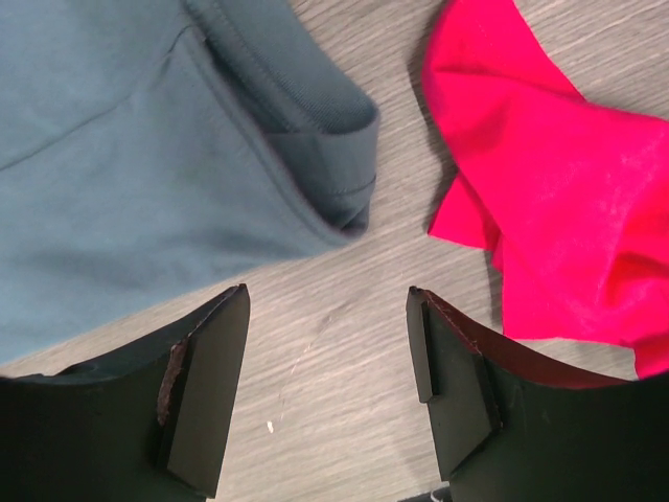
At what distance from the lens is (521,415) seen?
6.4 centimetres

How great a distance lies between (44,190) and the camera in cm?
17.8

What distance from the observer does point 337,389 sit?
0.744 ft

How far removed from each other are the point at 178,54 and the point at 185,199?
0.06 metres

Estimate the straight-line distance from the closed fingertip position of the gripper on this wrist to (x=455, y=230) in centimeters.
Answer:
7.1

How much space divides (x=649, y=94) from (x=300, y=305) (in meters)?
0.17

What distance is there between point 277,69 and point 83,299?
0.474ft

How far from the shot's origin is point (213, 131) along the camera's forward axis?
16.4cm

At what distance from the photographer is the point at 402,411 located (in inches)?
9.22

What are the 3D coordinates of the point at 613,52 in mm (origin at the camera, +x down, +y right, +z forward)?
(-77, 108, 158)

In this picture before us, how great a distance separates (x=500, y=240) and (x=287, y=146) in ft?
0.33

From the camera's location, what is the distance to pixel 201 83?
0.511ft

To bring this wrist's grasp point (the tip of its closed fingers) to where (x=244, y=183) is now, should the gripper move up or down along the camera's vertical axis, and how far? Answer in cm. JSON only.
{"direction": "up", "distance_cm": 4.6}

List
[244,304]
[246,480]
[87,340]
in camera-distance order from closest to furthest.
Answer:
[244,304] < [87,340] < [246,480]

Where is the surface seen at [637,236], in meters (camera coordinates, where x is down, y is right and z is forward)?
(-0.005, 0.118, 0.159)

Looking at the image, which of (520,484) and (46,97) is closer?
(520,484)

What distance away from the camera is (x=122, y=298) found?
19.7 cm

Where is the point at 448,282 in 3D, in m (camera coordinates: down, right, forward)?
(0.016, 0.055, 0.200)

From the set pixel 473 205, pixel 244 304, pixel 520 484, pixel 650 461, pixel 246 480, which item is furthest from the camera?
pixel 246 480

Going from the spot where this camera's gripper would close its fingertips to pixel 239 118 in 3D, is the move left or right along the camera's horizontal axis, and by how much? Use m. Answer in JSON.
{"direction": "left", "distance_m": 0.034}

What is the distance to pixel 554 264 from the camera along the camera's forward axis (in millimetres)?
168

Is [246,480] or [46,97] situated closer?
[46,97]

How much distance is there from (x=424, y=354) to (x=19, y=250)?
18.9 centimetres

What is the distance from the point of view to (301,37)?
0.495ft

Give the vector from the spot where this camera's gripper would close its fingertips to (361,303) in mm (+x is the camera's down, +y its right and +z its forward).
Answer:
(9, 15, 55)

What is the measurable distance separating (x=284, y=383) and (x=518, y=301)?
5.05 inches

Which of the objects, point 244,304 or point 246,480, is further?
point 246,480
